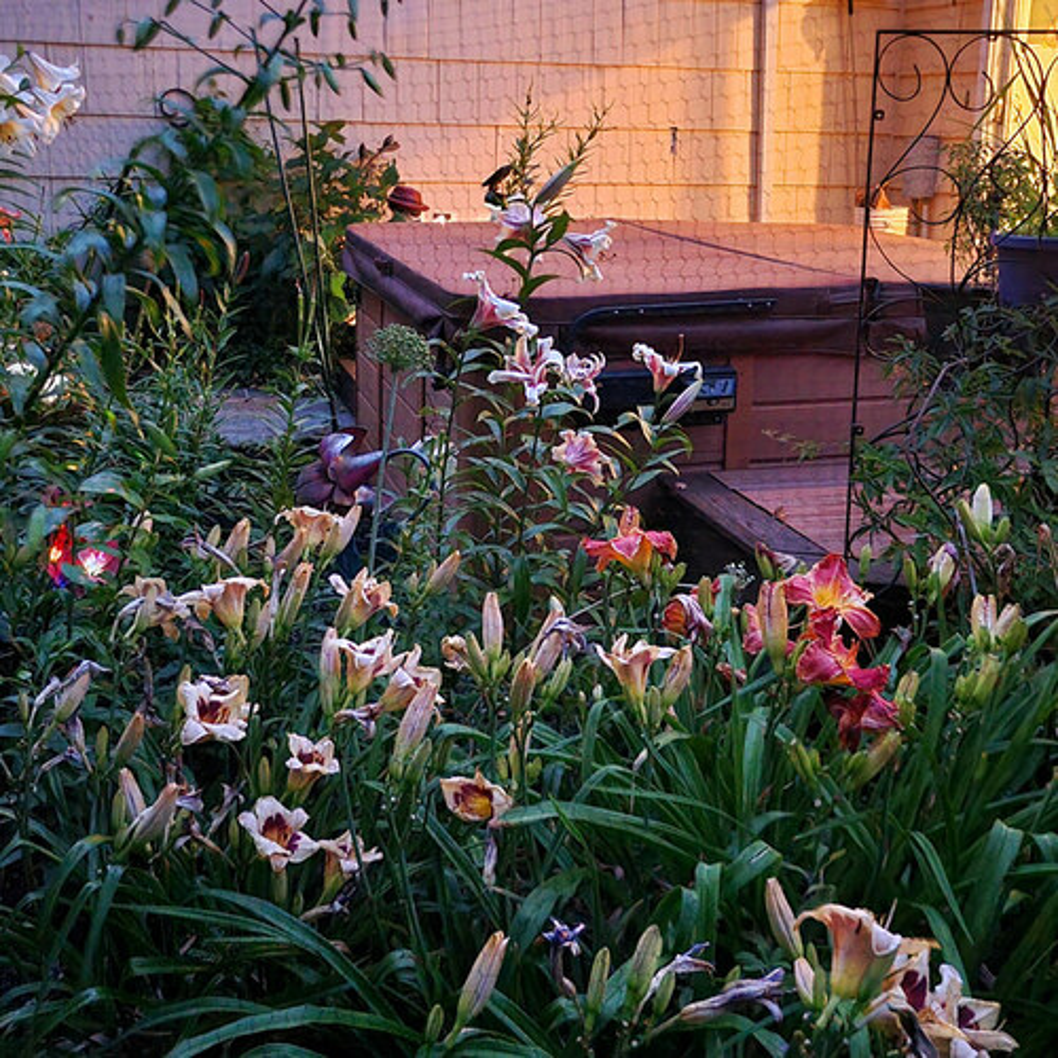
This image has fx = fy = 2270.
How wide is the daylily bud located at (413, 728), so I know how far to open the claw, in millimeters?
27 millimeters
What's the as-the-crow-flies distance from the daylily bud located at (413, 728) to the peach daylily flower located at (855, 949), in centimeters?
56.8 centimeters
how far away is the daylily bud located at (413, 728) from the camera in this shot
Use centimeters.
236.7 centimeters
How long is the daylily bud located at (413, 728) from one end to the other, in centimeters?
10.5 centimeters
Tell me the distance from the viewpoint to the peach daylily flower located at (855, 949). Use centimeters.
201.1 centimeters
